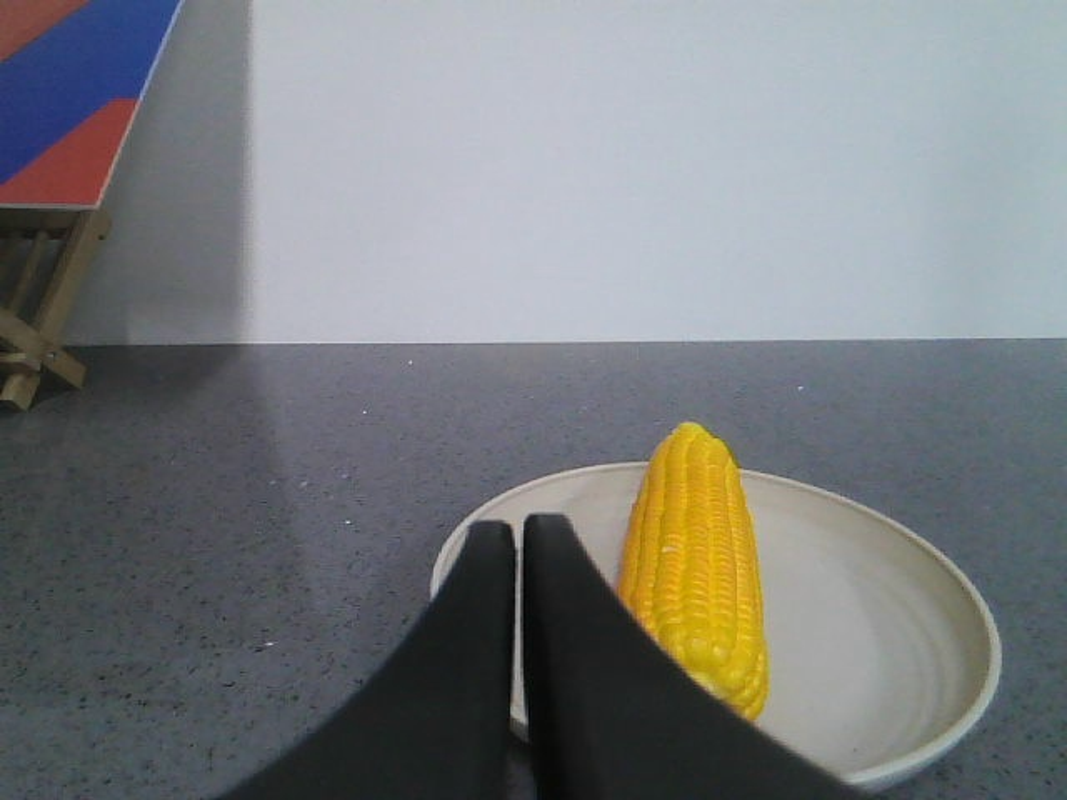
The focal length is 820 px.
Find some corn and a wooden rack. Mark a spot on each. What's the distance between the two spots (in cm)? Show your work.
Corn: pixel (691, 565), depth ≈ 27.3 cm
Wooden rack: pixel (45, 245), depth ≈ 62.2 cm
Offset in the image plane ≈ 43.3 cm
Depth offset = 62.2 − 27.3 = 34.9 cm
Distance = √(offset in the image plane² + depth offset²) = √(43.3² + 34.9²) = 55.6 cm
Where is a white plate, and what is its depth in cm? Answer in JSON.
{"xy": [884, 642], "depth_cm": 30.2}
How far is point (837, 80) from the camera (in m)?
0.625
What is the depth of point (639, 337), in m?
0.689
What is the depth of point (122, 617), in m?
0.333
